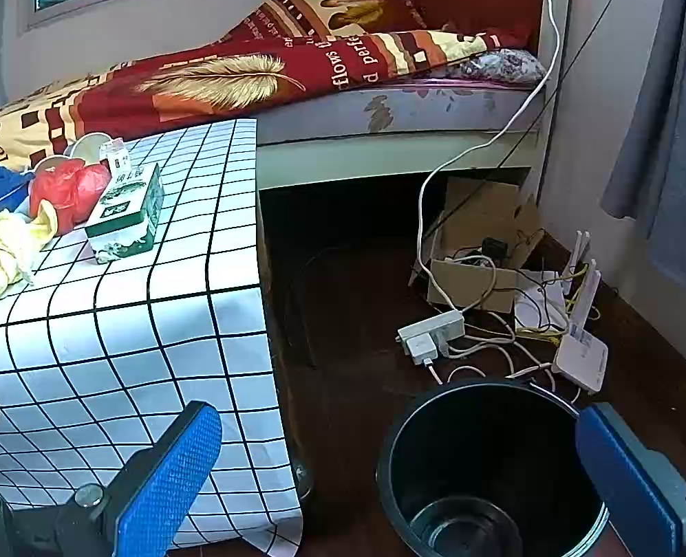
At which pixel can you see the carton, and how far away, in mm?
(125, 215), 308 mm

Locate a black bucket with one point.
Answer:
[490, 489]

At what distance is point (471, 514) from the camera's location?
1.765ft

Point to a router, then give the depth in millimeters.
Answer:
(580, 345), 753 millimeters

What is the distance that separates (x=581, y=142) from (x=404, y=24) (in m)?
0.888

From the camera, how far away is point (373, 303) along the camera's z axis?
38.82 inches

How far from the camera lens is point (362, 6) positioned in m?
1.368

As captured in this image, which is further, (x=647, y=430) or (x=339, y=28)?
(x=339, y=28)

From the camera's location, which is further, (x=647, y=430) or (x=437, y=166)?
(x=437, y=166)

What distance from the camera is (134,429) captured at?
1.120ft

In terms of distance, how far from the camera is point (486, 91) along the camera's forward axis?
859 mm

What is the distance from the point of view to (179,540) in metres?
0.430

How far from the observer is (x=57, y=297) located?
0.927ft

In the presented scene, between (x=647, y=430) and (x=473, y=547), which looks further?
(x=647, y=430)

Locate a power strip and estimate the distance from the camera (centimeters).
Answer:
[431,335], 81.1 centimeters

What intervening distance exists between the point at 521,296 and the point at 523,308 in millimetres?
41

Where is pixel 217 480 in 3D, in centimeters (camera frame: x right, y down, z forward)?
(-13.4, 20.3, 38.2)

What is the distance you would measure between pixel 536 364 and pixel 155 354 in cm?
72.6

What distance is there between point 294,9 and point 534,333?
150.4cm

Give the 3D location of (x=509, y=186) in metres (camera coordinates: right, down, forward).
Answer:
(0.433, -0.245, 1.032)

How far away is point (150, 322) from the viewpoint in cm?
28.7

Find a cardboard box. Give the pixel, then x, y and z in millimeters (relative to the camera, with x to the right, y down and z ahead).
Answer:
(483, 249), at (367, -78, 1064)
